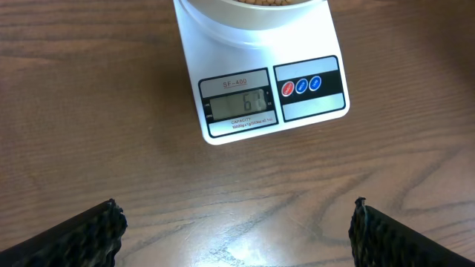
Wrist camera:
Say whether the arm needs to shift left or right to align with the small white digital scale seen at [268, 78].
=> right
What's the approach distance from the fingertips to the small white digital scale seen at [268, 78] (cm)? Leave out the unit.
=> 15.9
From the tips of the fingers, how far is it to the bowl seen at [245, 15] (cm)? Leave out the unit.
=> 12.9
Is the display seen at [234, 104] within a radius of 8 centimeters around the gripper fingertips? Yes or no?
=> No
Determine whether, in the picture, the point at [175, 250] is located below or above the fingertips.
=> Below
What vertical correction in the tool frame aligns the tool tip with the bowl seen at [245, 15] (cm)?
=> 7.2 up
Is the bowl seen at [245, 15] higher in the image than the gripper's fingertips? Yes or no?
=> Yes
